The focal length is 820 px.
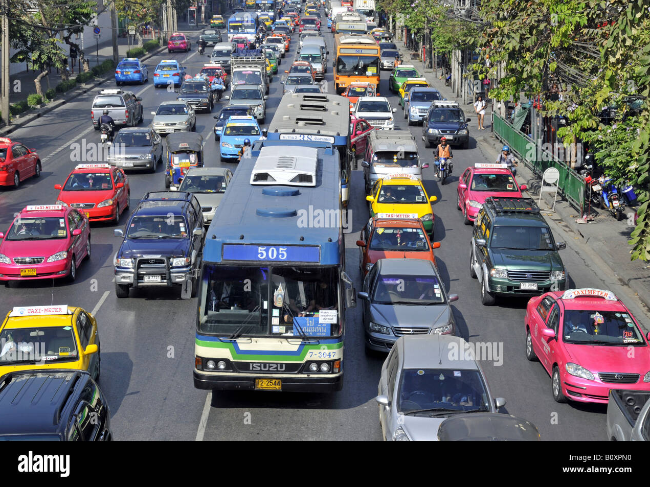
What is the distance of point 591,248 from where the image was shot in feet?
76.5

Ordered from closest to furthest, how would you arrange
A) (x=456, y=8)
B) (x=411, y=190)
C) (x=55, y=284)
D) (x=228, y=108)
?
(x=55, y=284) < (x=411, y=190) < (x=228, y=108) < (x=456, y=8)

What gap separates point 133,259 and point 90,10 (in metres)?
42.8

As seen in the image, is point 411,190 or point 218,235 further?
point 411,190

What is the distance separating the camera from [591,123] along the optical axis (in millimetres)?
22565

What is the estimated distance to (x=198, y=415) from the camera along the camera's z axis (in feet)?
42.3

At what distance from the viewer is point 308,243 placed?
40.2 ft

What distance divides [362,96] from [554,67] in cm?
1664

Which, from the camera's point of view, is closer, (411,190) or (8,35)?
(411,190)

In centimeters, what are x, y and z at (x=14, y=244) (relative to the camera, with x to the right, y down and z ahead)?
(-738, 2, 1951)

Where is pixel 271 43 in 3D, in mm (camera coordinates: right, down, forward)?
(-4646, -17469, 71749)

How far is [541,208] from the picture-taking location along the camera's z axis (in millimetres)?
27955

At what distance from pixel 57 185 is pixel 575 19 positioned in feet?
50.5

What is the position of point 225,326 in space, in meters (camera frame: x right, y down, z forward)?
(-1.48, 1.23, 12.17)

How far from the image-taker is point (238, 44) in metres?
64.3

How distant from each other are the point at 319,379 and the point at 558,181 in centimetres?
1796

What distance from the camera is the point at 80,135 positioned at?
1545 inches

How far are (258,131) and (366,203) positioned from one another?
729cm

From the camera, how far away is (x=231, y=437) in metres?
12.1

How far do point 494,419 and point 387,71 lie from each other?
57039 mm

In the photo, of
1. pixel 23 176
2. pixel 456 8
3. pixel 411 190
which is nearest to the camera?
pixel 411 190

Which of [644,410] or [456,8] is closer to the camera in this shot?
[644,410]

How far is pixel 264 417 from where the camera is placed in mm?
12781
